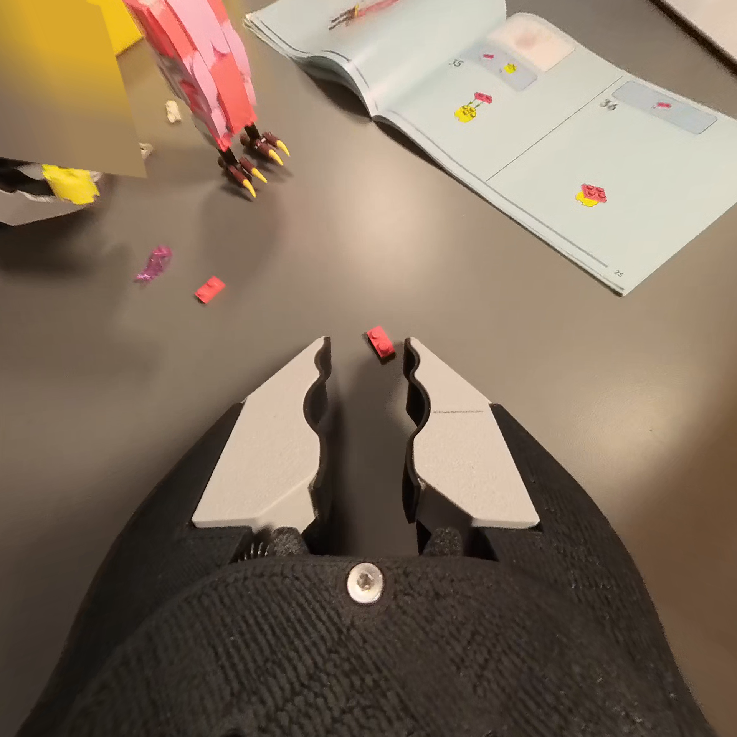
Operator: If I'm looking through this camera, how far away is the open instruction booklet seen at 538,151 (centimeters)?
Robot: 18.2 cm
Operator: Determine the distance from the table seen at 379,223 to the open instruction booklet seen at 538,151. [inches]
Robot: 4.0 in
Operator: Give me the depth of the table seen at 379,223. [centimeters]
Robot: 18.5 cm
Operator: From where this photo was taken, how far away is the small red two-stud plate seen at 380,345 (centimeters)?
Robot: 15.4 cm
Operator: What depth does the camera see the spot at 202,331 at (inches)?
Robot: 7.1 in
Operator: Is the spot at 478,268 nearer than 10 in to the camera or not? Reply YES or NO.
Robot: YES
